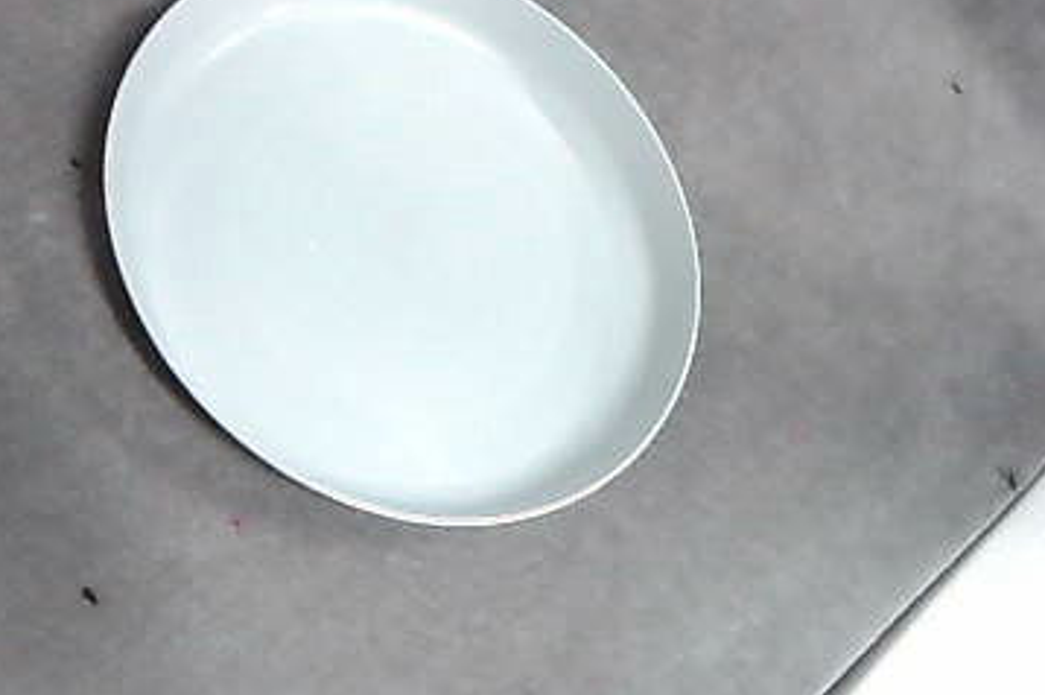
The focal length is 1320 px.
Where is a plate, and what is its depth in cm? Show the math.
Pixel: (398, 211)
Opposite edges: (174, 6), (628, 460)
Size in pixels = sqrt((628 - 174)^2 + (460 - 6)^2) = 642 px
Real size: about 18.7 cm
Depth = focal length * real size / size in pixels = 1320 * 18.7 / 642 = 38.4 cm
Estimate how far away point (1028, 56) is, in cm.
55.1
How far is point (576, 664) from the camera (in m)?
0.383
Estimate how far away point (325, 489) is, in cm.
35.7
